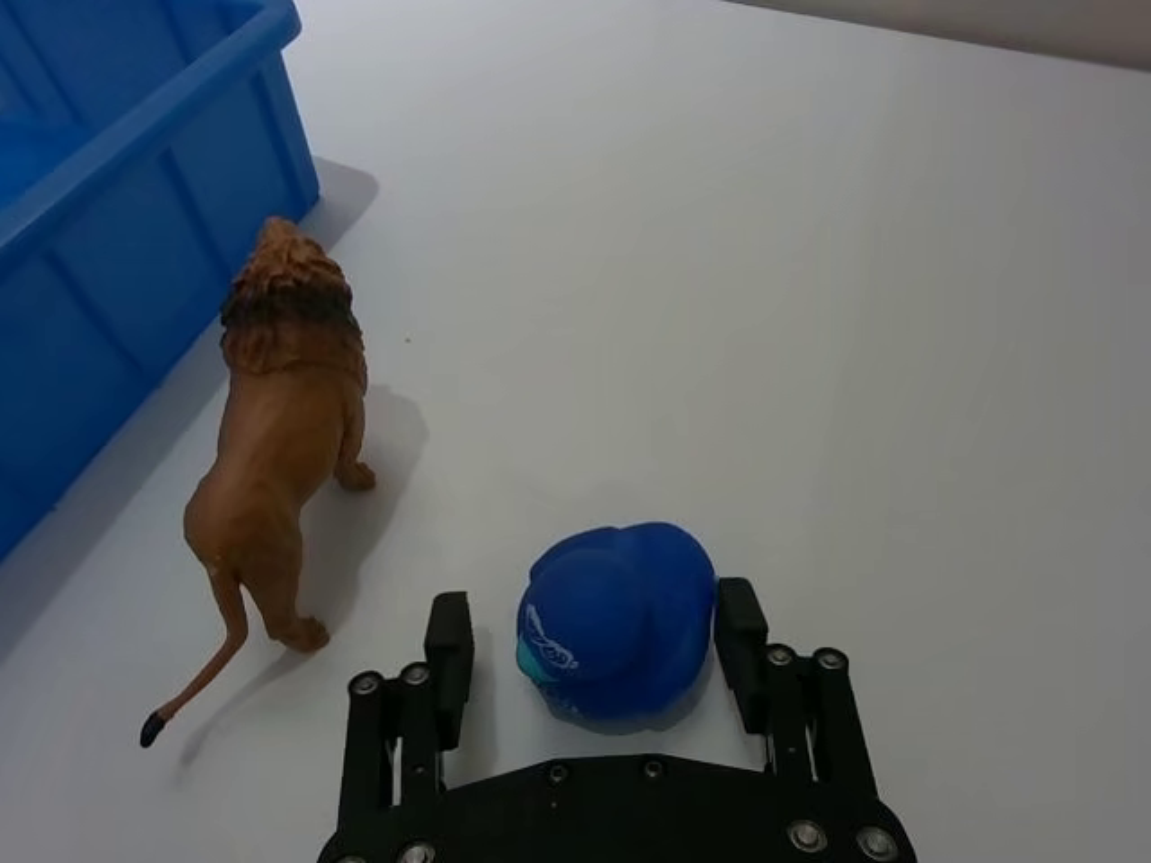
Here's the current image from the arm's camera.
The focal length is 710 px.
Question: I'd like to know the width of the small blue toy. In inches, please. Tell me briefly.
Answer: 1.8 inches or so.

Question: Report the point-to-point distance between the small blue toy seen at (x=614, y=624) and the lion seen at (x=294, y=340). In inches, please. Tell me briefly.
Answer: Just about 3.8 inches.

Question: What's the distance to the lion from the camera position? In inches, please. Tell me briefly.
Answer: 6.5 inches.

